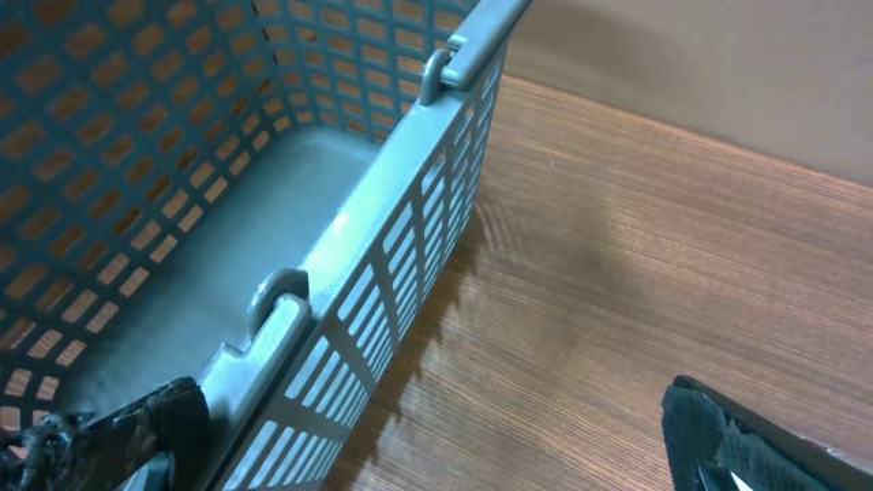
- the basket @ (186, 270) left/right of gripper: Left.
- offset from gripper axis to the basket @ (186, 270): Left: 23.7 cm, then down: 13.0 cm.
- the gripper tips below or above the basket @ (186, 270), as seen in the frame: Below.
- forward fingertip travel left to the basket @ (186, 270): 29.0 cm.
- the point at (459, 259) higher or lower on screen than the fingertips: Higher.
